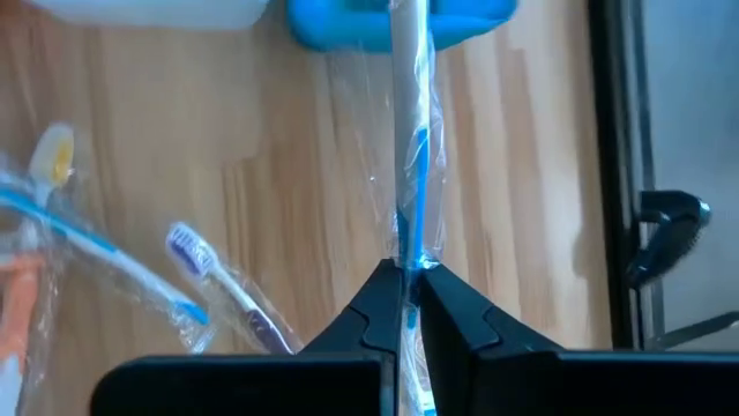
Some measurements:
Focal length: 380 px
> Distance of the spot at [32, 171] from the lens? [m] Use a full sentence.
From where the picture was taken, the spot at [32, 171] is about 0.184 m away.
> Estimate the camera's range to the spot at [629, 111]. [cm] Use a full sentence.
Along the camera's viewing axis, the spot at [629, 111] is 30.3 cm out.
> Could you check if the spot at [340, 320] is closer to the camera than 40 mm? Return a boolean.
false
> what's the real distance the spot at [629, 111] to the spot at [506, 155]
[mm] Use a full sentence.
The 3D distance between the spot at [629, 111] and the spot at [506, 155] comes to 116 mm.
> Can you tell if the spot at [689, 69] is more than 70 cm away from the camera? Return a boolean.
false
